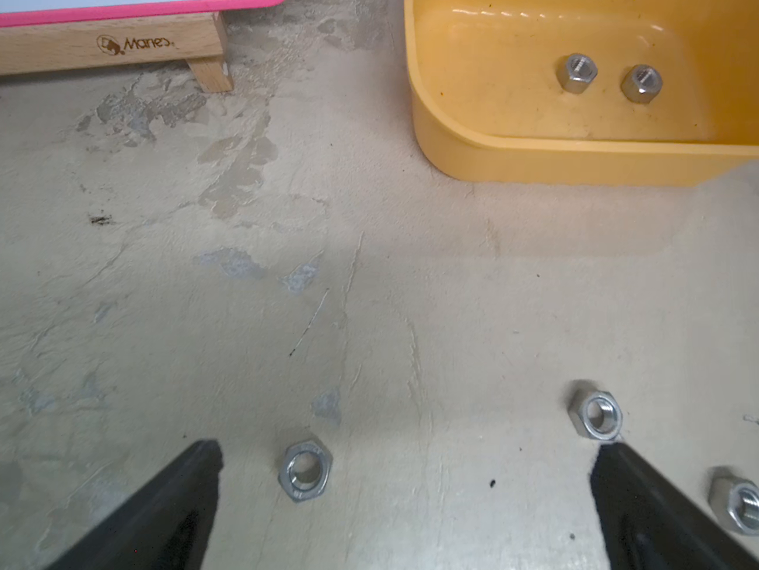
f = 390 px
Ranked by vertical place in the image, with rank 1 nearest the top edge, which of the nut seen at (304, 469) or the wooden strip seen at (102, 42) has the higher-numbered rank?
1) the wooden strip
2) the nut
2) the nut
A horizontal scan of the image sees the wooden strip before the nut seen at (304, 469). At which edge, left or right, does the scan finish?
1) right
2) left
1) right
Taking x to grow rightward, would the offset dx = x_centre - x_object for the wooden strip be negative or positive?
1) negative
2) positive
2) positive
